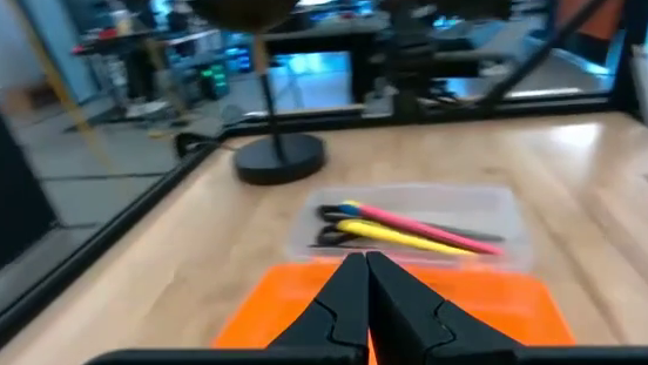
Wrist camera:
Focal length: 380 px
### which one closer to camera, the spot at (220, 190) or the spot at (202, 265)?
The spot at (202, 265)

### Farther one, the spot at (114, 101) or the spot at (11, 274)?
The spot at (114, 101)

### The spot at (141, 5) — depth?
418.2 centimetres

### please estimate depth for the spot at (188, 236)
46.7 centimetres

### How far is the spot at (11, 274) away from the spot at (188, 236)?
225.6 centimetres

